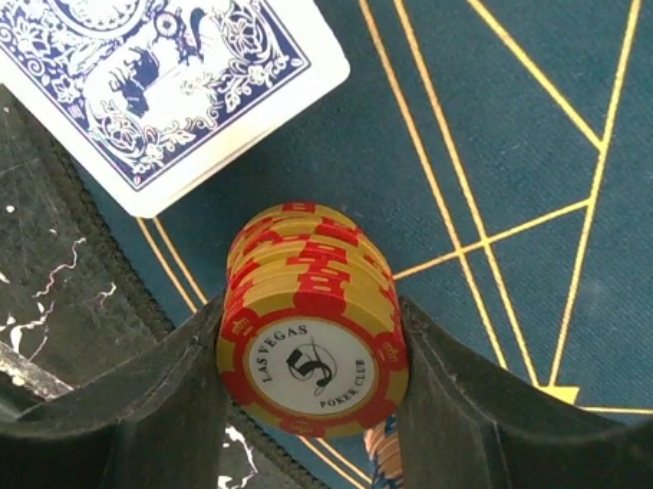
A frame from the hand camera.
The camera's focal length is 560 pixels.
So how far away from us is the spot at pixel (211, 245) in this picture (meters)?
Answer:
About 0.16 m.
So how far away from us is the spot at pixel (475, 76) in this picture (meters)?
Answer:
About 0.13 m.
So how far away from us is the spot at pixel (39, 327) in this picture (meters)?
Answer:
About 0.19 m.
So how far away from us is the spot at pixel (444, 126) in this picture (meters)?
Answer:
About 0.14 m.
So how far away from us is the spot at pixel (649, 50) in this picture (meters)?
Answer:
About 0.12 m.
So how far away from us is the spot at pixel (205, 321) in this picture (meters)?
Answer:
About 0.12 m.
